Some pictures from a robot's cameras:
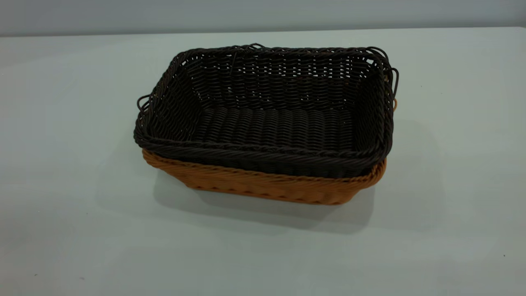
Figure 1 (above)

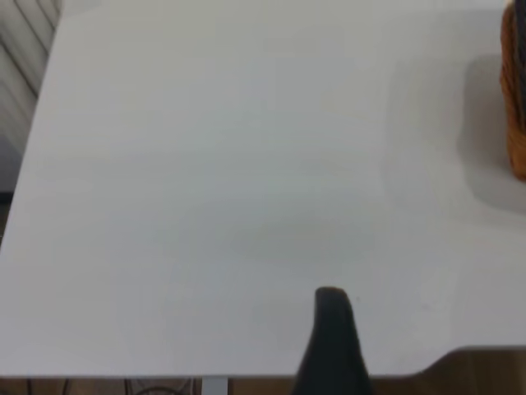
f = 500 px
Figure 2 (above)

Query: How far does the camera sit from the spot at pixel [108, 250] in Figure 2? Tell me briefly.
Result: 51.6 cm or so.
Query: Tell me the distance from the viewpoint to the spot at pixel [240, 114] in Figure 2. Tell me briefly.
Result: It's 58.5 cm away.
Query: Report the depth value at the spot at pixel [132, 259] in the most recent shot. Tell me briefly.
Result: Estimated at 51.0 cm.
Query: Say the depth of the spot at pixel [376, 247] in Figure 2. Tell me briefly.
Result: It's 50.5 cm away.
